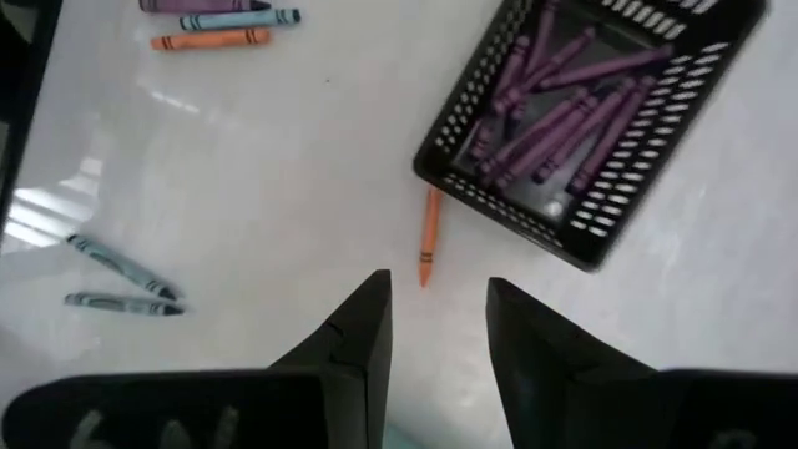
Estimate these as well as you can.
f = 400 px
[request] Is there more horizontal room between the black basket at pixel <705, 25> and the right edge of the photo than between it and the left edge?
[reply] no
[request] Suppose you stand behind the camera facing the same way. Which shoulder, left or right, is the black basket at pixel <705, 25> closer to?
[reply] right
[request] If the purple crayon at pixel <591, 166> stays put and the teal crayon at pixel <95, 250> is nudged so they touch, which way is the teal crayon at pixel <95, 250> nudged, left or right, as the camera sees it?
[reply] right
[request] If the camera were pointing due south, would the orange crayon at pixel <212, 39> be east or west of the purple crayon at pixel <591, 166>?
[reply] east
